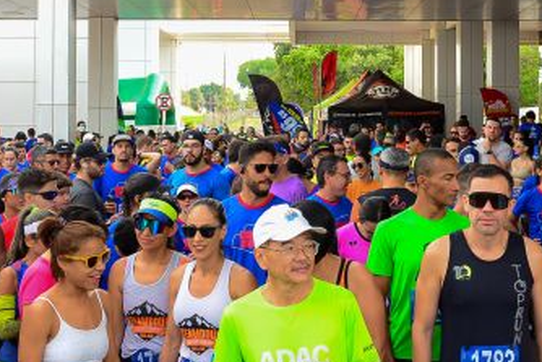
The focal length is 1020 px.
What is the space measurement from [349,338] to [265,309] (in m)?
0.35

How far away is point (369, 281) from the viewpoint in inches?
195

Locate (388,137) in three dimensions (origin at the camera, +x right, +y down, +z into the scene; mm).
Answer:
(2065, -768, 17720)

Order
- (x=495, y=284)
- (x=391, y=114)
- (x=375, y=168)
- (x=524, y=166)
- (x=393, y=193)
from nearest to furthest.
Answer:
(x=495, y=284), (x=393, y=193), (x=524, y=166), (x=375, y=168), (x=391, y=114)

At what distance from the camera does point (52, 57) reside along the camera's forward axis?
79.3 feet

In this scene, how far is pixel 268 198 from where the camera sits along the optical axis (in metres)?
7.10

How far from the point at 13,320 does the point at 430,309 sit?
7.07ft

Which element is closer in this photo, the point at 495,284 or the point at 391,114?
the point at 495,284

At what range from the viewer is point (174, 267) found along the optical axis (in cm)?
527

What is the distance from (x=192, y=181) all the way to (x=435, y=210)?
4225mm

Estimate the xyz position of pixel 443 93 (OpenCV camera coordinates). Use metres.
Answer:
(6.51, -3.30, 37.87)

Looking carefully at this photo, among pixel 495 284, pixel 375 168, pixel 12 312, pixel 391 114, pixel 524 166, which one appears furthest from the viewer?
pixel 391 114

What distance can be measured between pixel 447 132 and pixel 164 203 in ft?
102

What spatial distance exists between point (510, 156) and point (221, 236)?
982cm

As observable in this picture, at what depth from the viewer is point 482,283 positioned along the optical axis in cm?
440

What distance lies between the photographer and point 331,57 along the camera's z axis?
123 ft

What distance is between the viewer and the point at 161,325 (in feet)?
16.9

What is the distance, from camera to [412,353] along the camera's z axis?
4.89 meters

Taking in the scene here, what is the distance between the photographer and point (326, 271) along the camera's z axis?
5043 mm

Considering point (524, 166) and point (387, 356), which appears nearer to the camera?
point (387, 356)

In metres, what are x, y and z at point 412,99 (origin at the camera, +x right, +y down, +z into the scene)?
(4.24, -2.42, 30.08)

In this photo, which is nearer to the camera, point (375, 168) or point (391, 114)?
point (375, 168)

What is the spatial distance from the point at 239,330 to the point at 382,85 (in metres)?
26.1
